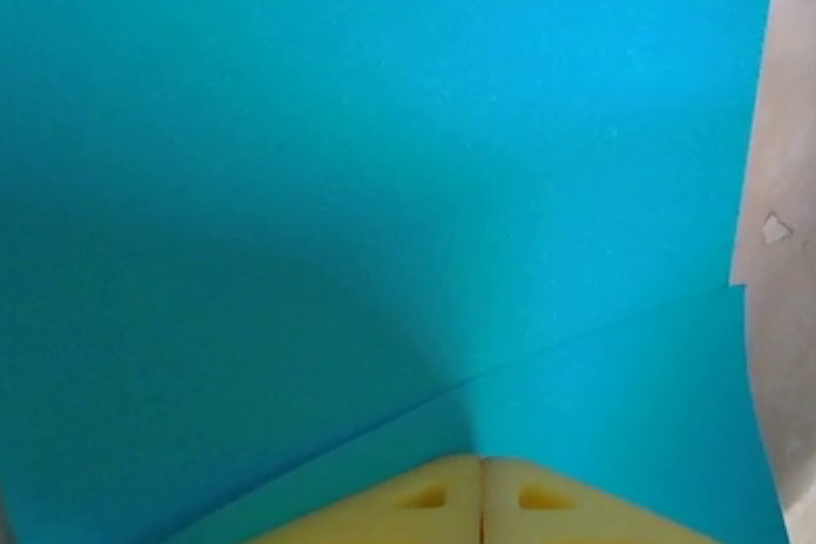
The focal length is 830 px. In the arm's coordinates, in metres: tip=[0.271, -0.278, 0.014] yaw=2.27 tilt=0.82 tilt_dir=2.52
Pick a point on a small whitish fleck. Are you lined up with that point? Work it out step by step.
Small whitish fleck: pixel (773, 233)
Where the gripper would land if it went straight down: (457, 486)
Error right in the picture: about 0.070 m
Error up in the picture: about 0.016 m
Picture right, in the arm's axes = (cos(yaw), sin(yaw)) = (cos(2.27), sin(2.27)) = (-0.644, 0.765)
Picture up, in the arm's axes = (-sin(yaw), cos(yaw)) = (-0.765, -0.644)
Move = error right * picture right + error up * picture up = 0.070 * (-0.644, 0.765) + 0.016 * (-0.765, -0.644) = (-0.057, 0.043) m
Target = tip + move = (0.271, -0.278) + (-0.057, 0.043) = (0.214, -0.235) m
Distance to move = sqrt((-0.057)^2 + 0.043^2) = 0.071 m
Lined up (within 0.02 m)? 0.071 >= 0.02, so no
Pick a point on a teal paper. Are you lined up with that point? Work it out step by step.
Teal paper: pixel (327, 24)
Where the gripper would land if it went straight down: (457, 486)
Error right in the picture: about -0.016 m
Error up in the picture: about 0.054 m
Picture right, in the arm's axes = (cos(yaw), sin(yaw)) = (cos(2.27), sin(2.27)) = (-0.644, 0.765)
Picture up, in the arm's axes = (-sin(yaw), cos(yaw)) = (-0.765, -0.644)
Move = error right * picture right + error up * picture up = -0.016 * (-0.644, 0.765) + 0.054 * (-0.765, -0.644) = (-0.031, -0.047) m
Target = tip + move = (0.271, -0.278) + (-0.031, -0.047) = (0.240, -0.325) m
Distance to move = sqrt((-0.031)^2 + (-0.047)^2) = 0.056 m
Lined up (within 0.02 m)? 0.056 >= 0.02, so no
